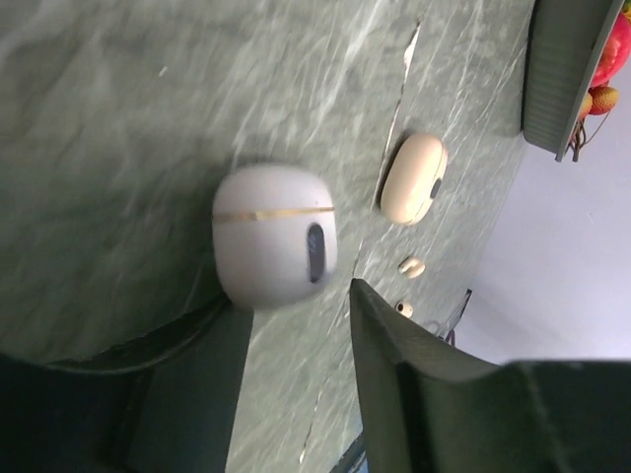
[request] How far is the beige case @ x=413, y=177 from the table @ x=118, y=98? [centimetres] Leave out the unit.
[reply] 15.4
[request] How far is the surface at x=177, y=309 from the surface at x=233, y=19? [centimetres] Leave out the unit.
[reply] 8.8
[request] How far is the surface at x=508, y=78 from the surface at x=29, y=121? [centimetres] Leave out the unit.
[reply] 39.6
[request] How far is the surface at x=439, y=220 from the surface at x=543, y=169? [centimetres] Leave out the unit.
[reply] 47.9
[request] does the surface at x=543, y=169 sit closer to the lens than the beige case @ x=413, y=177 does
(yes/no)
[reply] No.
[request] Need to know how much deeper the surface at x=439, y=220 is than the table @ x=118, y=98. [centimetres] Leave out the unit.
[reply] 27.9
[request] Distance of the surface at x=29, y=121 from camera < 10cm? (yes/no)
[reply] Yes.
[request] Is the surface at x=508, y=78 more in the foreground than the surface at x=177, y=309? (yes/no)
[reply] No.
